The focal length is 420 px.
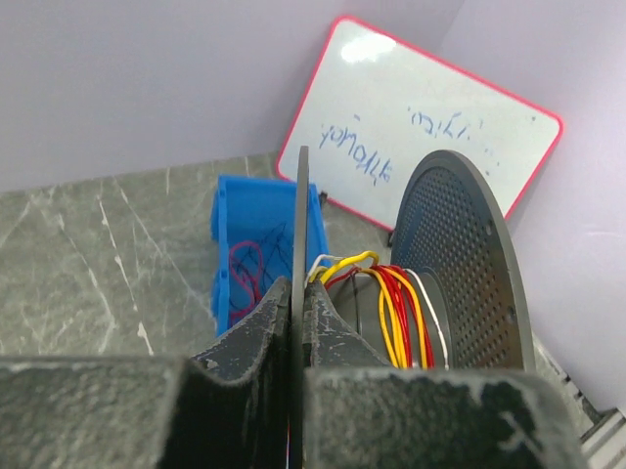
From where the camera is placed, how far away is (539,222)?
2.482 feet

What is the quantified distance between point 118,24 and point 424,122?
47.9 centimetres

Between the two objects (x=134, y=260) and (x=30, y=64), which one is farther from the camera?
(x=134, y=260)

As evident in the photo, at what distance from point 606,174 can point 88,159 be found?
2.666ft

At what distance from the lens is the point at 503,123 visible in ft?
2.284

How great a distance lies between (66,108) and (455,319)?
0.622m

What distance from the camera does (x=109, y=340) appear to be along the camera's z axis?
1.807 ft

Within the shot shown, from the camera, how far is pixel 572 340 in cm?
75.3

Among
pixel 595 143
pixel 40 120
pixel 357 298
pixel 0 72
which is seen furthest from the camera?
pixel 595 143

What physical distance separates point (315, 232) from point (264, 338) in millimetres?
538

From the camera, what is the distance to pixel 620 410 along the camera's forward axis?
71.2 centimetres

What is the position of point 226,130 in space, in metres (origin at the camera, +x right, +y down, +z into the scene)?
(-0.155, -0.187, 0.761)

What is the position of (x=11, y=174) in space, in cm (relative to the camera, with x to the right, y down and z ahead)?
(-44.3, -8.8, 62.1)

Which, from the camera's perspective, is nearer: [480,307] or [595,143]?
[480,307]

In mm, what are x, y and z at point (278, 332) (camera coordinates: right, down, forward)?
(-8, 22, 95)

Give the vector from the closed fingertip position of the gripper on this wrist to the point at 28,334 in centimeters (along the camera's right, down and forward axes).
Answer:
(-35.2, 10.7, 37.8)

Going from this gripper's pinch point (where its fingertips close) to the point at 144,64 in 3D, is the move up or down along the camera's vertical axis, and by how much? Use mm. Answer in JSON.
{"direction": "up", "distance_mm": 257}

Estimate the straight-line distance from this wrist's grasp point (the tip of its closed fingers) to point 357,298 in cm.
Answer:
3.2

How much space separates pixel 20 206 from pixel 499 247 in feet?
2.299

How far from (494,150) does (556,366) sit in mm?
409

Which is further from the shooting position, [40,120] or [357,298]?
[40,120]

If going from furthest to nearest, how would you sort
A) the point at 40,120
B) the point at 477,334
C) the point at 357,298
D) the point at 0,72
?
1. the point at 40,120
2. the point at 0,72
3. the point at 357,298
4. the point at 477,334

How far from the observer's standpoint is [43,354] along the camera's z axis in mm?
519

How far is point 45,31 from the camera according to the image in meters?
0.505

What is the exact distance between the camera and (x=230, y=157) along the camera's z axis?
81.6 centimetres

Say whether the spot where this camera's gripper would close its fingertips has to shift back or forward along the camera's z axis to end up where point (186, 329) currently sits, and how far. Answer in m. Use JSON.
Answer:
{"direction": "forward", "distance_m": 0.440}

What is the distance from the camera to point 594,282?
69.9cm
